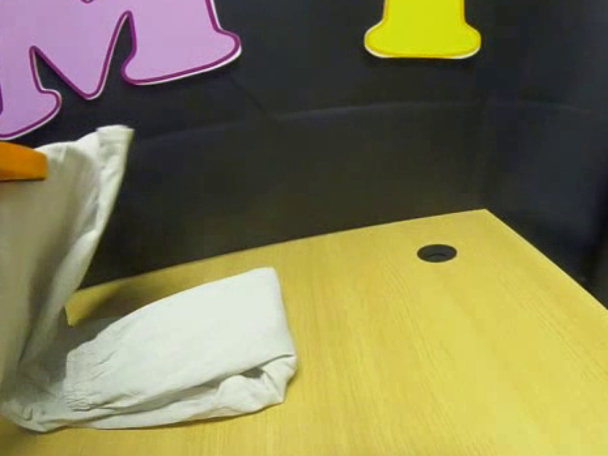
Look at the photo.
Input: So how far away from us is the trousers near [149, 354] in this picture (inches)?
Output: 16.1 in
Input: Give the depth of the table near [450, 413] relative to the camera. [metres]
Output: 0.295 m
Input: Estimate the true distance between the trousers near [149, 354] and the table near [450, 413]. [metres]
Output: 0.312 m
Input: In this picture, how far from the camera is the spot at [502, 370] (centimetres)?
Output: 32.8 cm
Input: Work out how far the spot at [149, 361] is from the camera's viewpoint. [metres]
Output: 0.400 m
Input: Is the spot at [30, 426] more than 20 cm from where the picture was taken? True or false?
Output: true
